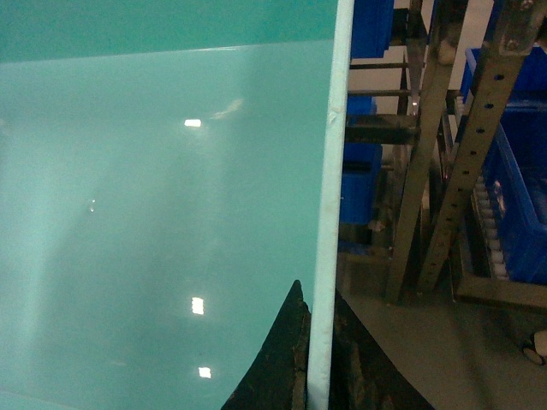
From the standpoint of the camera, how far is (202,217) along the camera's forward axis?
0.189m

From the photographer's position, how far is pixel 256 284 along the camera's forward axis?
173 mm

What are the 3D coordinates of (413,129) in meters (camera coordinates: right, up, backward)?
(0.246, 0.132, -0.601)

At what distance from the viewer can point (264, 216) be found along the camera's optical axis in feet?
0.588

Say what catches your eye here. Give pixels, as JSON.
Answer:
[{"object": "dark blue bin", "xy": [521, 170]}]

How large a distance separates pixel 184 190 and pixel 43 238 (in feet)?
0.318

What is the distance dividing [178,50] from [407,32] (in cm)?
119.7

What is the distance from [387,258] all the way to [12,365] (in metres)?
0.850

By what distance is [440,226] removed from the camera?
82.6 cm

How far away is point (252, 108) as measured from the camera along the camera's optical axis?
190 millimetres

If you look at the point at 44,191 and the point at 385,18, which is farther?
the point at 385,18

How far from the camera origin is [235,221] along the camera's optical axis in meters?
0.184

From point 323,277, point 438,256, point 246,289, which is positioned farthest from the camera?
point 438,256

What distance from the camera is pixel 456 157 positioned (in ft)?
2.170

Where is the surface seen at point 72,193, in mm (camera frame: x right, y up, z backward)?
(-123, 7, -212)

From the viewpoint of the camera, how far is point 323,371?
68 millimetres

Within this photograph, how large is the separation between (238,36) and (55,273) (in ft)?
0.575
